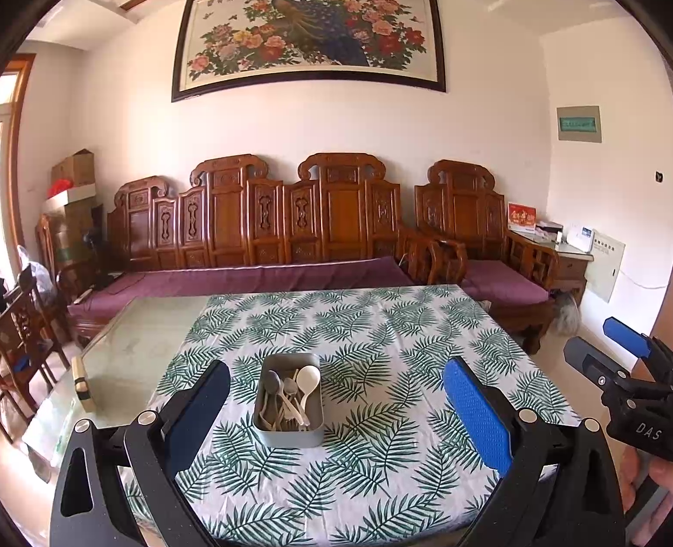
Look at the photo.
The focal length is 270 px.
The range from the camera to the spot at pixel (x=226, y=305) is 33.8 in.
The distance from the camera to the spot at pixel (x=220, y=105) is 52.3 in.
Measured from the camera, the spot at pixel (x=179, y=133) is 53.5 in away.
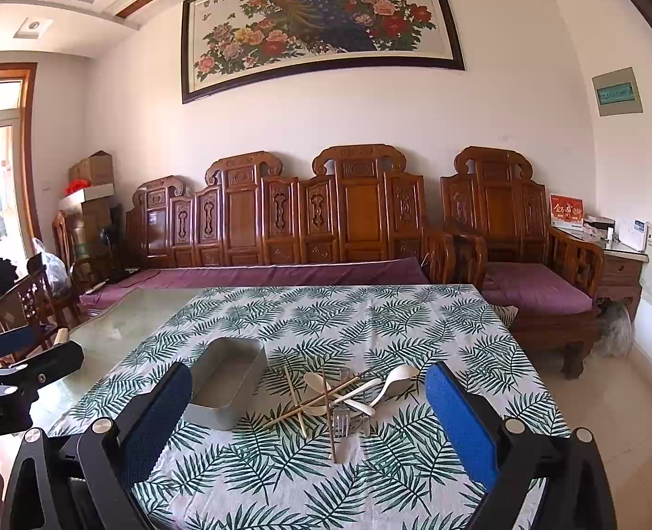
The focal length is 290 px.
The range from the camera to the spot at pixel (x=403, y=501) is 10.1 in.
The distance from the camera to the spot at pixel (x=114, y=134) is 67.0 in.
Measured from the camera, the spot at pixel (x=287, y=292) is 36.5 in away.
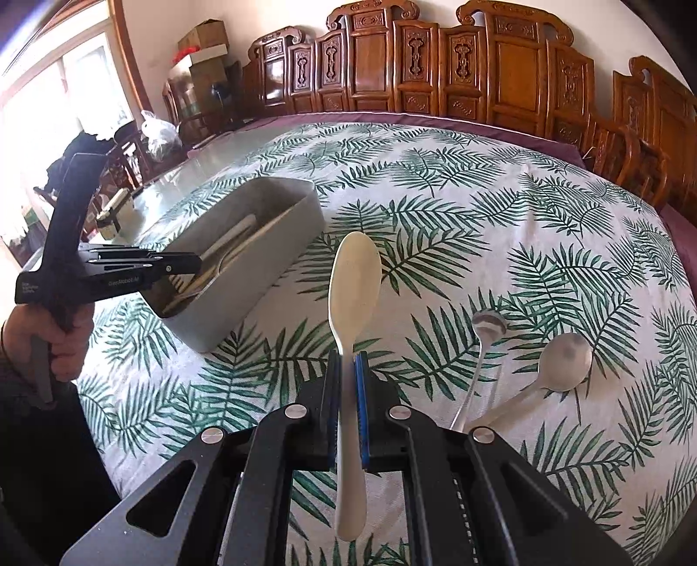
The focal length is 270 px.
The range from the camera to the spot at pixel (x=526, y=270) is 8.6 in.
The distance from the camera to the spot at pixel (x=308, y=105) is 50.6 in.
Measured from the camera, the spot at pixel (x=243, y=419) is 6.8 in away.
